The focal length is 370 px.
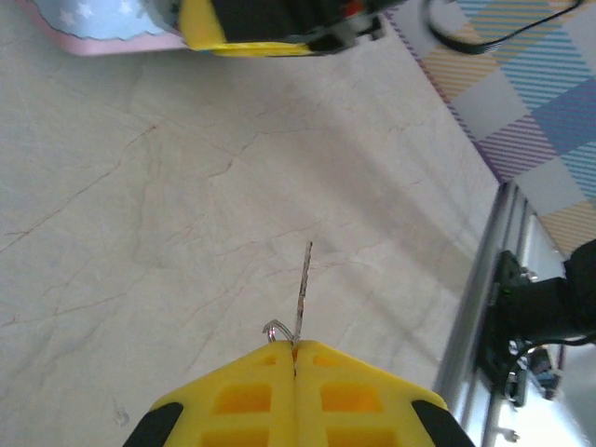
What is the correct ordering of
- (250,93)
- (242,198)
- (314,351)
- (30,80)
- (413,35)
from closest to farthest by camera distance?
(314,351), (30,80), (242,198), (250,93), (413,35)

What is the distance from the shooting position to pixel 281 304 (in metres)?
0.235

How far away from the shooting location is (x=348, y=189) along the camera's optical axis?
0.329 meters

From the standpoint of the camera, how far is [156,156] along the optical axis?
0.725 feet

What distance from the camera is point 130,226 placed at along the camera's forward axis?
0.195 meters

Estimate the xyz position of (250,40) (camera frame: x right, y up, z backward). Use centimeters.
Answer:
(-2.0, 8.9, -17.6)

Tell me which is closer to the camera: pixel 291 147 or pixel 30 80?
pixel 30 80

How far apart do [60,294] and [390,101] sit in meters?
0.413

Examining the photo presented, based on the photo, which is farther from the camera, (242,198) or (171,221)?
(242,198)

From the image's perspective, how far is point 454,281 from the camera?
0.381m

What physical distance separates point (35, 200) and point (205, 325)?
103 mm

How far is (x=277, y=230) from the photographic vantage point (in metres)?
0.257

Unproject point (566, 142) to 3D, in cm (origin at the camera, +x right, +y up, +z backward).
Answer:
(43.6, 13.2, -57.5)

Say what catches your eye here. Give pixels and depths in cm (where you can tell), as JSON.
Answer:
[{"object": "pale marbled tabletop", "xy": [140, 233], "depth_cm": 19.7}, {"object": "thin silver metal key", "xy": [303, 284]}]

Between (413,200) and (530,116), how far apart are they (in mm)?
351

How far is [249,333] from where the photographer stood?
0.214m

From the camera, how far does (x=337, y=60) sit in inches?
16.19

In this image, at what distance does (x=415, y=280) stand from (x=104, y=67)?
297 mm
